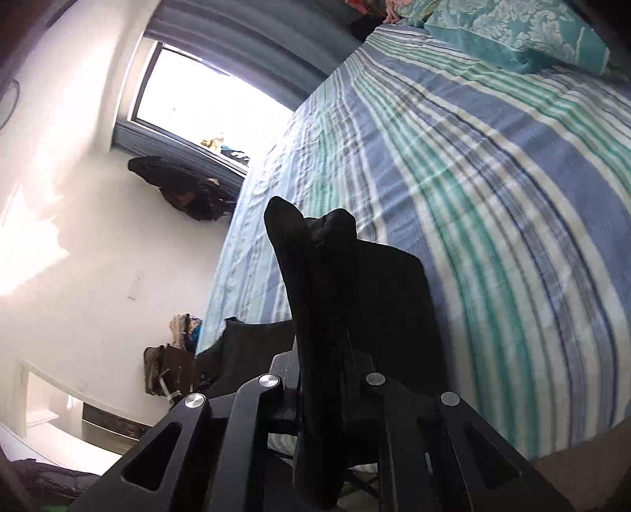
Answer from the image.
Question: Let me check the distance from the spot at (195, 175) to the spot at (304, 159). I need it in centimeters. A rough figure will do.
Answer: 215 cm

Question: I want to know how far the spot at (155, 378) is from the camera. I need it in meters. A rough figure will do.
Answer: 1.40 m

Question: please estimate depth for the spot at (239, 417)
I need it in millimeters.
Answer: 60 mm

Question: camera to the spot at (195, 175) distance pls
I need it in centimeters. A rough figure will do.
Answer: 231 cm

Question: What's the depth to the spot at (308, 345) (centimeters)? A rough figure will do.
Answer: 8 cm

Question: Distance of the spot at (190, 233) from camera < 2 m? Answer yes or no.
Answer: no

